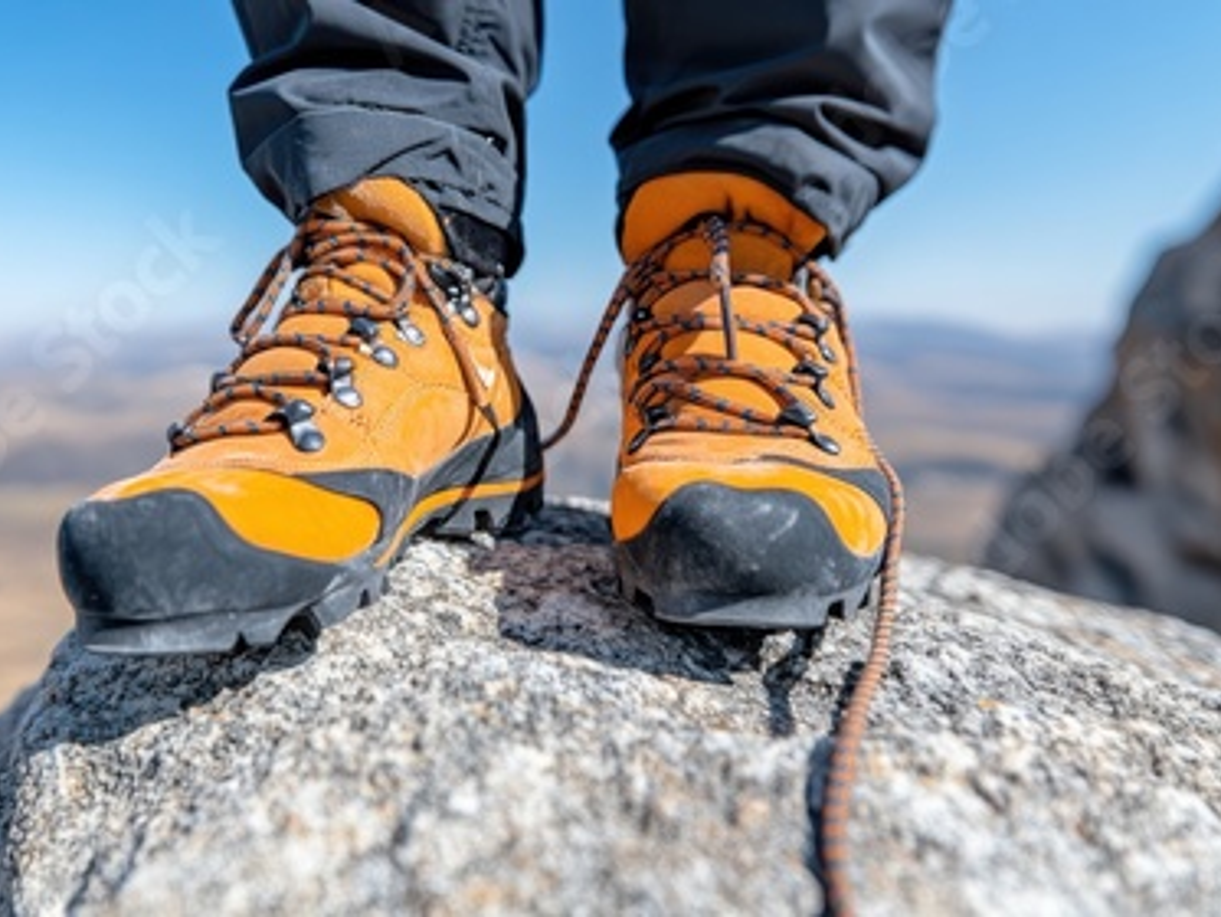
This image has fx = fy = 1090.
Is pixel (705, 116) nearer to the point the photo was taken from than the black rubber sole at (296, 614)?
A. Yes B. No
B
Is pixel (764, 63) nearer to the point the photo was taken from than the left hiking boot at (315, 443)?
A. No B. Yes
A
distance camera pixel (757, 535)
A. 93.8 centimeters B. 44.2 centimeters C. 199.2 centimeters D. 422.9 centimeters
B
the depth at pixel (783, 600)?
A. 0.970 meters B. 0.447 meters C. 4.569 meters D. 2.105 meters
B
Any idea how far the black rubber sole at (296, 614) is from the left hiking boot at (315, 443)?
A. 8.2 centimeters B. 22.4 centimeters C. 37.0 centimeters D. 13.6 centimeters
A
